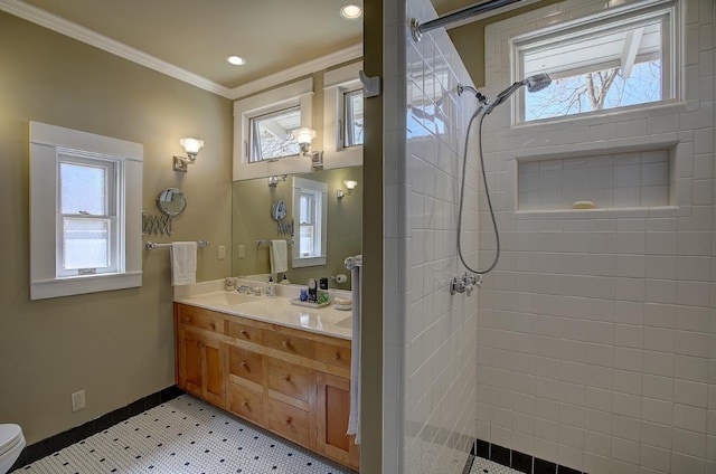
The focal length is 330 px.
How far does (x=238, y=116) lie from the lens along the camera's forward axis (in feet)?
10.0

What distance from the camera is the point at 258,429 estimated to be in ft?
7.38

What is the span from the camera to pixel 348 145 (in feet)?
8.16

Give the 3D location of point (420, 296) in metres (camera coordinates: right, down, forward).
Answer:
(0.22, 0.22, 1.17)

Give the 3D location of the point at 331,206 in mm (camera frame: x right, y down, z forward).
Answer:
(-209, -245, 2588)

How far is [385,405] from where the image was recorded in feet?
3.55

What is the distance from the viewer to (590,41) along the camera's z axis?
177cm

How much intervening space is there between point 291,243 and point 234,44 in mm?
1537

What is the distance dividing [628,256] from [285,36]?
2.44 meters

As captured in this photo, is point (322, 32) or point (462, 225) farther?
point (322, 32)

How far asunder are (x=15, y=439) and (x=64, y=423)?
671 mm

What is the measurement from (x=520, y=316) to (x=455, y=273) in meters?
0.62

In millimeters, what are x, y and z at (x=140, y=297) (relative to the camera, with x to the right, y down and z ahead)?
(-1655, 464, 2473)

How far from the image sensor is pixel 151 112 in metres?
2.52

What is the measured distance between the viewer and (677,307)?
1.54 meters

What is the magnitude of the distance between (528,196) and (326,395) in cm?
163

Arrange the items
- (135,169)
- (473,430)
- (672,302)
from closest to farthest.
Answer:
(672,302) → (473,430) → (135,169)

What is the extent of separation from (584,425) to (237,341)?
2.11m

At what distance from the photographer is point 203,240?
2.88 meters

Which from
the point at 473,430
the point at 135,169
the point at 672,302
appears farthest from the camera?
the point at 135,169

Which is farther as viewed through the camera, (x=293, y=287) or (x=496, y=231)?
(x=293, y=287)

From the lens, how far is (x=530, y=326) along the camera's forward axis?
6.06 feet

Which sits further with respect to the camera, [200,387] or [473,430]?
[200,387]
